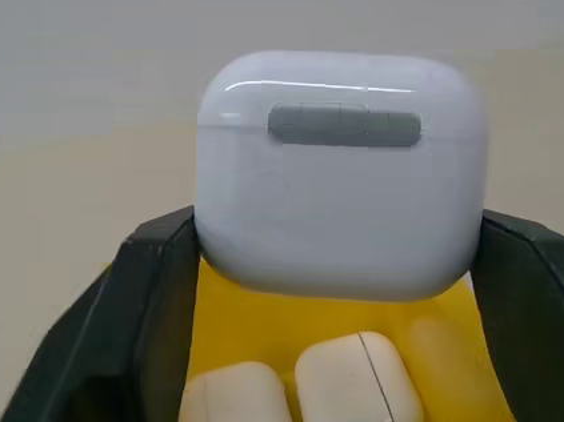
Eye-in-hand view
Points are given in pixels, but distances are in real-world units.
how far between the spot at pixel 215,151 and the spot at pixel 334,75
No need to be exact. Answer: 23 millimetres
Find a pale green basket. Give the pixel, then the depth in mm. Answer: I don't see the pale green basket anywhere in the frame.
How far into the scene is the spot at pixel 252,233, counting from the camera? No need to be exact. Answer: 87 millimetres
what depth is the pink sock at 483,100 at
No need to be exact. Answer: I can't answer that: there isn't a pink sock in the photo.
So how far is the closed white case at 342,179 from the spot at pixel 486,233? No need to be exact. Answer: 27 millimetres
